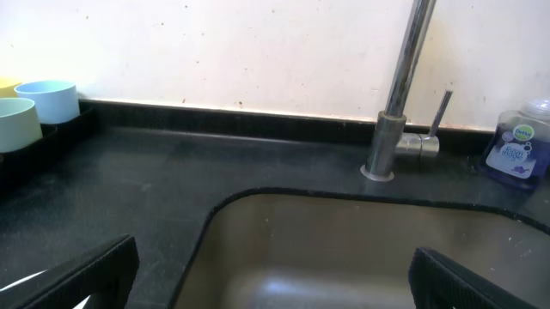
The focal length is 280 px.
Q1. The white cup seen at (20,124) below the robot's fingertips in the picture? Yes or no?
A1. no

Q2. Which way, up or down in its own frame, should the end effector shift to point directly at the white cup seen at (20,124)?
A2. down

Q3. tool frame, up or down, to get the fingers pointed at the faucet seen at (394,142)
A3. down

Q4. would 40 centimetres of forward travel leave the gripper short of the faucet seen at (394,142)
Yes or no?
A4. no

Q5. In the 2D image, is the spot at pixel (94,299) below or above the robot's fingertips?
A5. below

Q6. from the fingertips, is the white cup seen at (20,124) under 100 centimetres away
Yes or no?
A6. yes

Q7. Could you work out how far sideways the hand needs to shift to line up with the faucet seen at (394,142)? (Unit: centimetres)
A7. right: 15.9 centimetres

